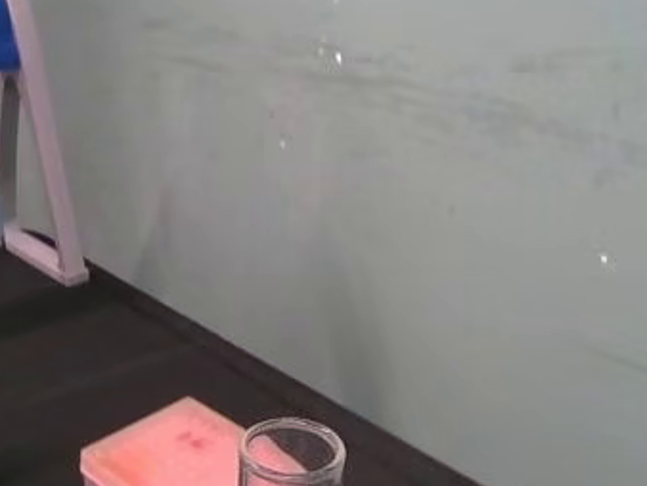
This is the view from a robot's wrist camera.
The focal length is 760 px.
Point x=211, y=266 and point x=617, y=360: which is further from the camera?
My answer is point x=211, y=266.
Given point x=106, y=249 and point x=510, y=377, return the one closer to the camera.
Going with point x=510, y=377.
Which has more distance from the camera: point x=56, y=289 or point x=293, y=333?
Point x=293, y=333, by depth.
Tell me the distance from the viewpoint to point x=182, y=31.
The depth is 101.7 centimeters.
